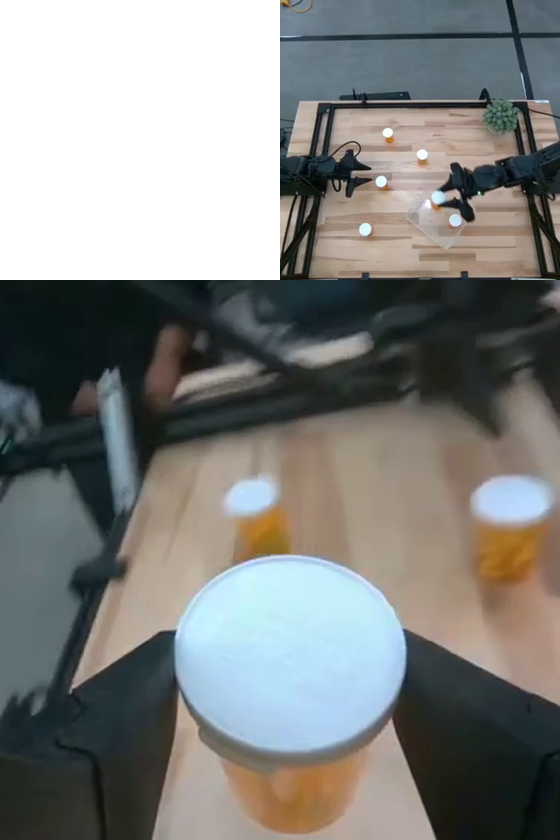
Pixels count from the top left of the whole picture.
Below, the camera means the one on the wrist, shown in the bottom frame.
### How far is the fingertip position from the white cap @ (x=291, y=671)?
1.8 cm

